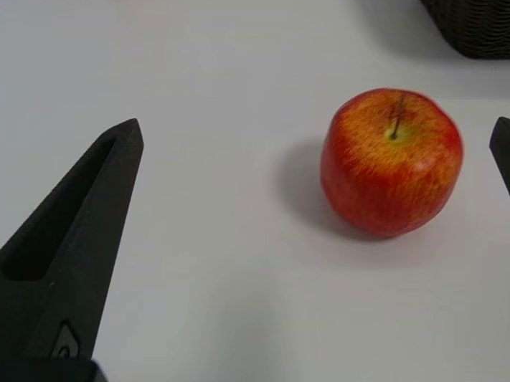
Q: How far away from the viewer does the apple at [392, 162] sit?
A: 23.1 cm
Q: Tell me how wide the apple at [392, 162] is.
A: 7.1 cm
